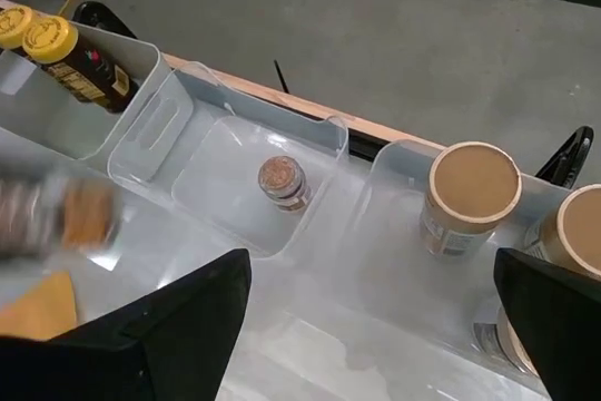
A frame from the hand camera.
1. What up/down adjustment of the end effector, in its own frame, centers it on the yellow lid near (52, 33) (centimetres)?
8.8 centimetres up
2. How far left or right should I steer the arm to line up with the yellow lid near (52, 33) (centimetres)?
30.1 centimetres to the left
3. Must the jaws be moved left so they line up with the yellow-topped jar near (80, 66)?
Yes
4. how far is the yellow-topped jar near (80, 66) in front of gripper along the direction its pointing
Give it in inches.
12.2 inches
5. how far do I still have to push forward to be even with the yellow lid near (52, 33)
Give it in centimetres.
29.7 centimetres
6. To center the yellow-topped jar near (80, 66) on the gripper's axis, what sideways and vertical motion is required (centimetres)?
29.0 centimetres to the left / 5.8 centimetres up
